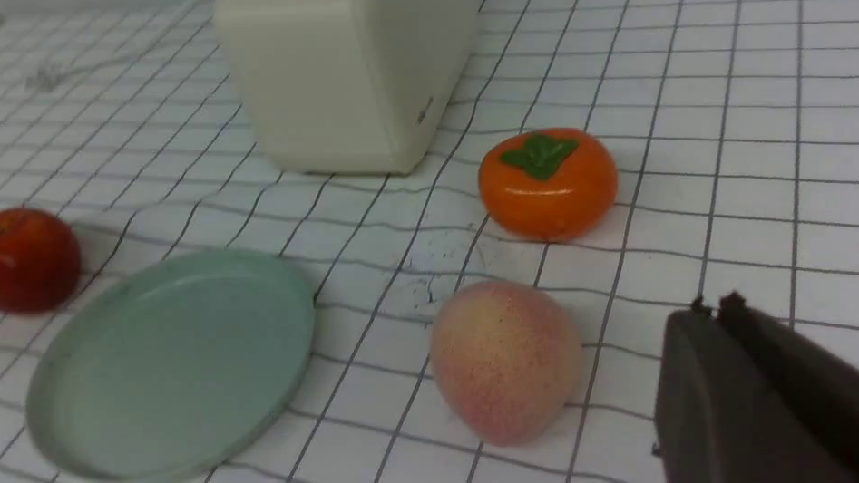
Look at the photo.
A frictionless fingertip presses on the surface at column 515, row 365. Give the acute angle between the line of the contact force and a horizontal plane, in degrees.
38

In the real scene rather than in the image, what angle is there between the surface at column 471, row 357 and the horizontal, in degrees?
44

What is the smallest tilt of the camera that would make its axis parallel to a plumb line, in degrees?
49

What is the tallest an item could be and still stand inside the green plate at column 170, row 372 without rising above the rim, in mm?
12

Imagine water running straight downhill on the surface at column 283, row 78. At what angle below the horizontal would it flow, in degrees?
89

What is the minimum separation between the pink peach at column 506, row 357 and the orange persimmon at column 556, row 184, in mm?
91

